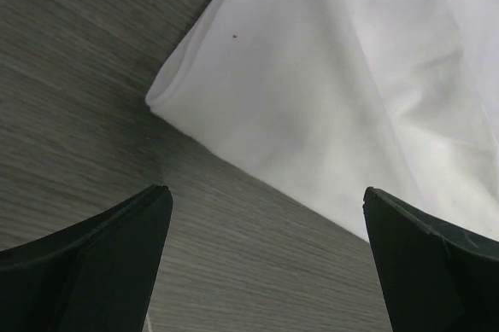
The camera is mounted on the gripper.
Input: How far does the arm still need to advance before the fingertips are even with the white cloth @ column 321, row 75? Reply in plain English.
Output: The remaining forward travel before the fingers are even with the white cloth @ column 321, row 75 is 5.8 cm.
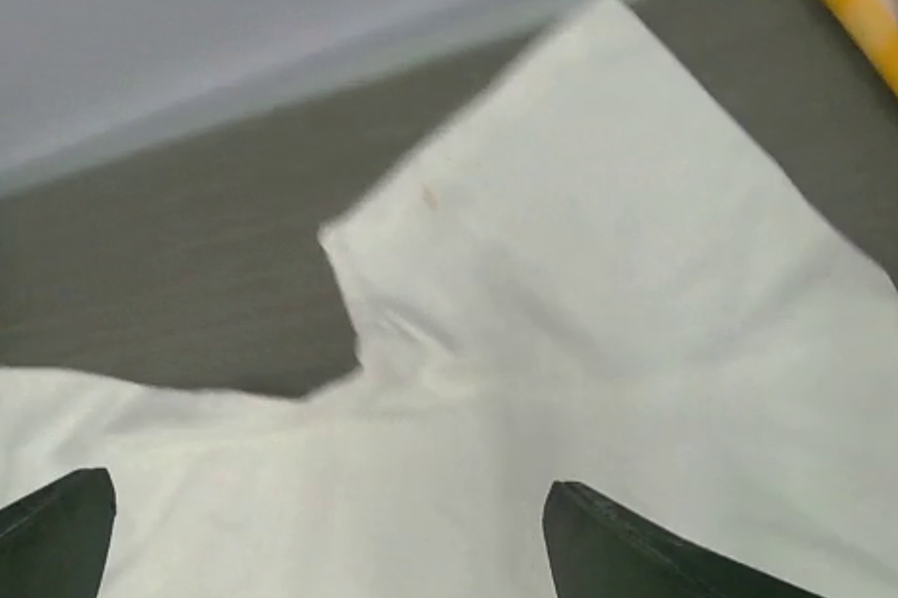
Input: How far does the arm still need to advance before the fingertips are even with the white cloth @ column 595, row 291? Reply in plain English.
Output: The remaining forward travel before the fingers are even with the white cloth @ column 595, row 291 is 18.2 cm.
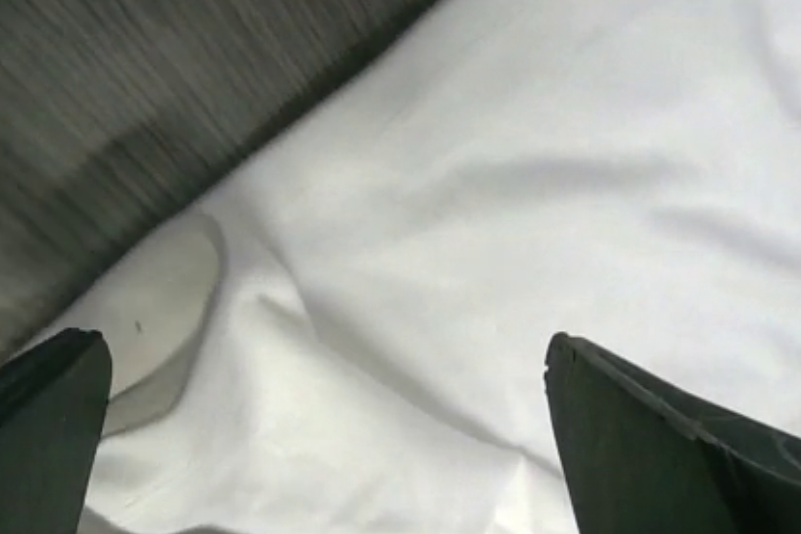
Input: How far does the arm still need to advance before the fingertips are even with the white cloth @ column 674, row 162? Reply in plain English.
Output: The remaining forward travel before the fingers are even with the white cloth @ column 674, row 162 is 8.8 cm.
